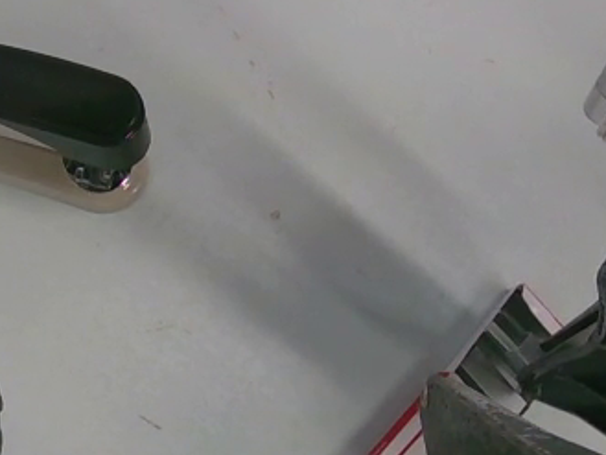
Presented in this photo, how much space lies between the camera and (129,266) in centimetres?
28.9

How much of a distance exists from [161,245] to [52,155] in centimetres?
5.7

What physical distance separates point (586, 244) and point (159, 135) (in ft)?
0.72

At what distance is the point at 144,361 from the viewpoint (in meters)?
0.28

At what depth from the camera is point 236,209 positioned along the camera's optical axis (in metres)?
0.31

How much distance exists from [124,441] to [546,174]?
24.6 cm

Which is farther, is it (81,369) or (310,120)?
(310,120)

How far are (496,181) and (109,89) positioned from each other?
203 millimetres

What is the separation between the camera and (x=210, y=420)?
0.932ft

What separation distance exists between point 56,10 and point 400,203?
6.89 inches

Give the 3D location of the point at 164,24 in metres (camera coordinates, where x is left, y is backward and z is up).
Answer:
(0.062, -0.323, 0.089)

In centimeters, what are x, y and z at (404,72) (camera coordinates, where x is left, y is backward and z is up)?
(-4.8, -36.3, 7.4)

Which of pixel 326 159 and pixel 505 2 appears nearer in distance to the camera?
pixel 326 159

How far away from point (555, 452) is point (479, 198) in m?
0.27

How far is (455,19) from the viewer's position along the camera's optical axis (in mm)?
382

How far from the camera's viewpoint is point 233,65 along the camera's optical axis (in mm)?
330

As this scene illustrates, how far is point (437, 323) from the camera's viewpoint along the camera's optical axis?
33.5cm

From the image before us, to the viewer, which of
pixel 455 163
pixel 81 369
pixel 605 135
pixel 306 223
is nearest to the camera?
pixel 605 135

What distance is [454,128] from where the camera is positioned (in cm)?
36.6

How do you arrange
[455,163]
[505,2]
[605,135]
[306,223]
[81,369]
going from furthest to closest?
[505,2]
[455,163]
[306,223]
[81,369]
[605,135]

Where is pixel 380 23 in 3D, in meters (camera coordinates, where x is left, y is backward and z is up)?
(-0.036, -0.365, 0.098)

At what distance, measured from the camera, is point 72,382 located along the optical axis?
26.8cm

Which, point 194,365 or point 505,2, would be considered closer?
point 194,365
